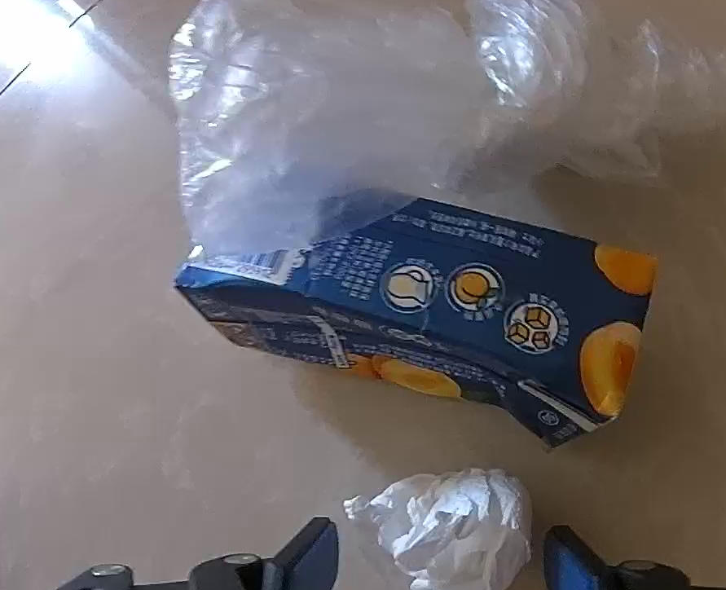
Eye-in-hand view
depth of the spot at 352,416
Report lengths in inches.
Estimated at 7.2 in.
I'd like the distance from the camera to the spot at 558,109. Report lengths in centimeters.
Close to 12.7 cm.
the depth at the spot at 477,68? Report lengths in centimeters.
13.2 cm from the camera.
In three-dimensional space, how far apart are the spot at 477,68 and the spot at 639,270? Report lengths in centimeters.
Looks like 6.0 cm.
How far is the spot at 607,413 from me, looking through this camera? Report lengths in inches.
Depth: 4.7 in.
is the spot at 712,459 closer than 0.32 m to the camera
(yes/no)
Yes.
